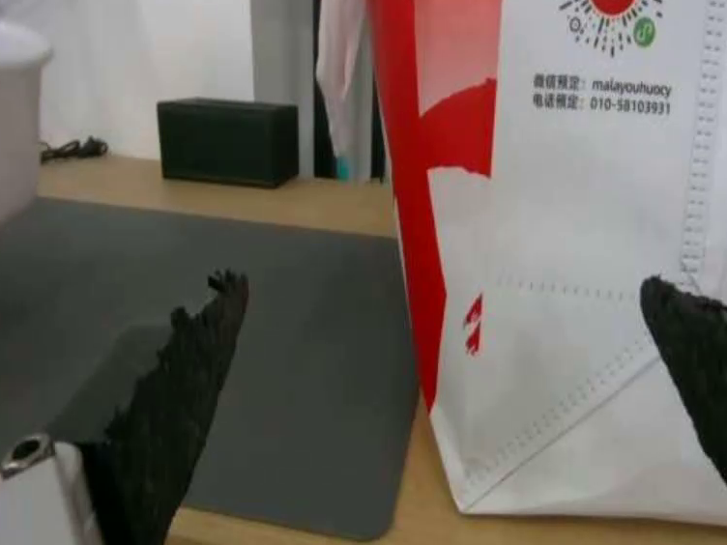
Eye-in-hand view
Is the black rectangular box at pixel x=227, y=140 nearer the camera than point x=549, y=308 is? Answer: No.
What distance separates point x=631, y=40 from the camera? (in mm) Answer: 186 mm.
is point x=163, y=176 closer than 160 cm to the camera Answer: Yes.
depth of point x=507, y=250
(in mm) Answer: 212 mm.
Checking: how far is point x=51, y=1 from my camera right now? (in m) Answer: 0.966 m.
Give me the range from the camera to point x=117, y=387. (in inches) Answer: 3.2 in.
